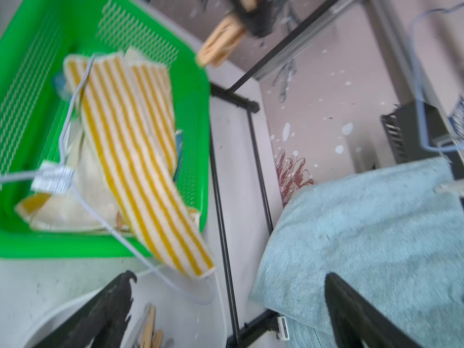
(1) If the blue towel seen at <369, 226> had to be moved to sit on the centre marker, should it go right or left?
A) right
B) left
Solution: B
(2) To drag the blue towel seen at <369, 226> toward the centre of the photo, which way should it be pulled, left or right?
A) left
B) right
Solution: A
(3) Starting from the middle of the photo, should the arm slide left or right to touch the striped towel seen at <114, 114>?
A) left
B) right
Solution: A
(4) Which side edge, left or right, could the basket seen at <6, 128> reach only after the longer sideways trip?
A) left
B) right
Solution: B
